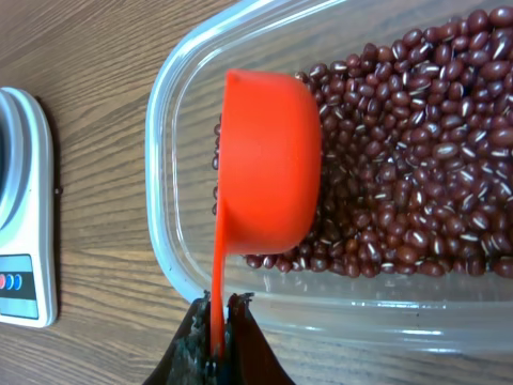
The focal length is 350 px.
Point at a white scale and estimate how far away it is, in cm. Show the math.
Pixel: (3, 257)
Endpoints: (1, 88), (7, 322)
Apparent size = sqrt((7 - 1)^2 + (322 - 88)^2) = 234 px
Real size: about 21.0 cm
Distance from the camera = focal length * real size / apparent size = 350 * 21.0 / 234 = 31.4 cm
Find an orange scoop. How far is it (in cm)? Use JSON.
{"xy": [269, 145], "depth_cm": 9.4}
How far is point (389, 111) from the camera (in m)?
0.147
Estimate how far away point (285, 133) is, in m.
0.095
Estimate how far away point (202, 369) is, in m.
0.059
